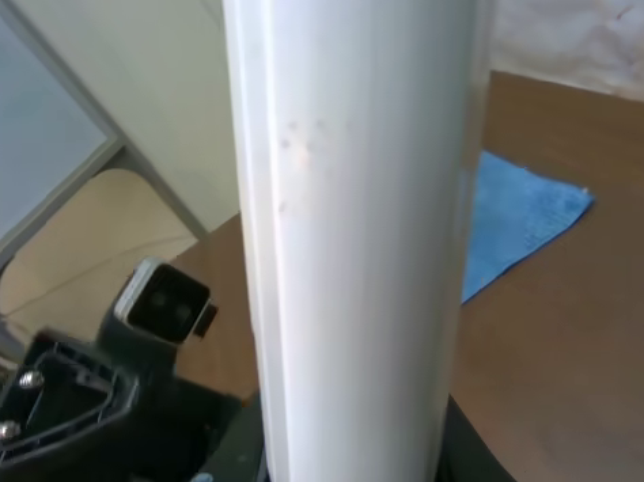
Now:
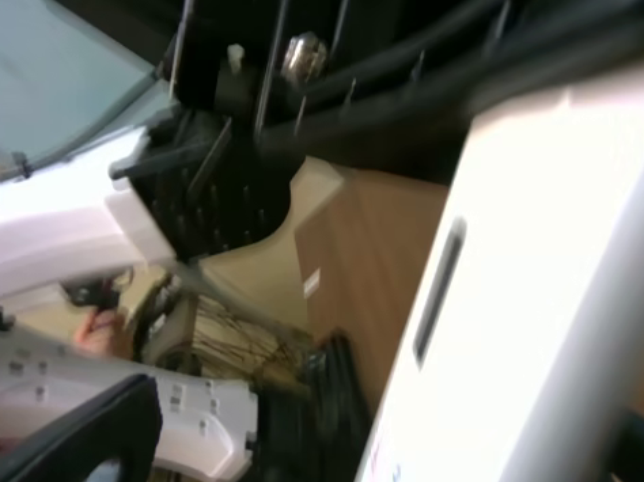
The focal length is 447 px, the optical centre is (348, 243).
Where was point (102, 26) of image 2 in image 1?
moved
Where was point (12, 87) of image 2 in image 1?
out of view
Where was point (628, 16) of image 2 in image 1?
moved
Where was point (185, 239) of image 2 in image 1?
moved
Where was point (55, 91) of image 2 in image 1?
out of view
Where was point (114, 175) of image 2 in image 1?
moved
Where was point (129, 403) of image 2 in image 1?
on the gripper
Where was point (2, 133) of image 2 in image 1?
out of view
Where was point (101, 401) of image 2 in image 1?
on the gripper
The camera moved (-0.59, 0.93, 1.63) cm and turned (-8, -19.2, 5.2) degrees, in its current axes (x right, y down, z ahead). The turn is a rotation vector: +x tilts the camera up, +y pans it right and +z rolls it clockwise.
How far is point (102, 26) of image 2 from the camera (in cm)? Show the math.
In image 1: it moved, so can't triangulate
Estimated depth ≈ 18.2 cm
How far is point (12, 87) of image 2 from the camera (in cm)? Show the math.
In image 1: out of view, so can't triangulate
Estimated depth ≈ 134.6 cm
